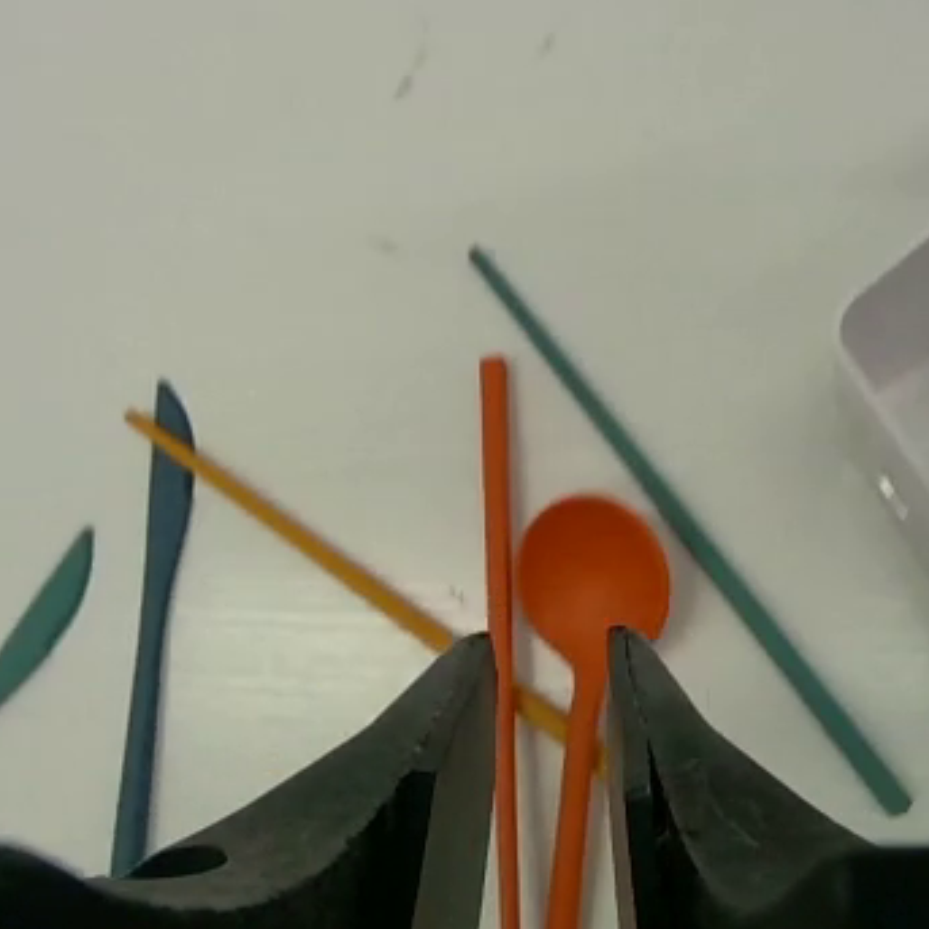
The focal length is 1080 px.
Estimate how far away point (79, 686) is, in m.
0.312
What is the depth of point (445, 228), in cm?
31.3
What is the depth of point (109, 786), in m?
0.305
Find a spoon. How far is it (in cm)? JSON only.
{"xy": [591, 564], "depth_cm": 27.2}
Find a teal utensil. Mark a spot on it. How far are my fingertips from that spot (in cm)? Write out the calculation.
Where the fingertips would meet: pixel (550, 655), depth ≈ 14.9 cm
Teal utensil: pixel (838, 724), depth ≈ 26.1 cm
Ahead = object depth − fingertip depth = 26.1 − 14.9 = 11.2 cm
Right of the fingertips ≈ 6.6 cm
Down from the fingertips ≈ 3.1 cm
Distance = √(ahead² + right² + down²) = √(11.2² + 6.6² + 3.1²) = 13.4 cm
